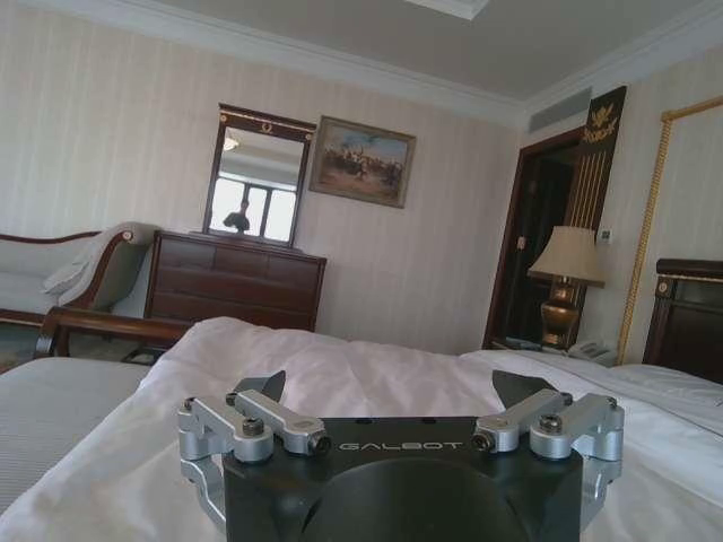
[request] How far from the camera would you say the spot at column 515, row 242 is?
[a] 5.86 m
[b] 3.80 m
[reply] b
[request] How far from the camera would you say the spot at column 71, row 227 is?
[a] 1.50 m
[b] 0.69 m
[c] 3.25 m
[d] 7.05 m
[reply] c
[request] How far from the camera would you say the spot at column 200, row 202 is?
[a] 7.03 m
[b] 3.42 m
[reply] b
[request] How far from the camera would you say the spot at column 275, row 339 is?
[a] 0.96 m
[b] 1.45 m
[reply] b
[request] How far from the camera would you say the spot at column 695, row 111 is?
[a] 2.25 m
[b] 3.68 m
[reply] a
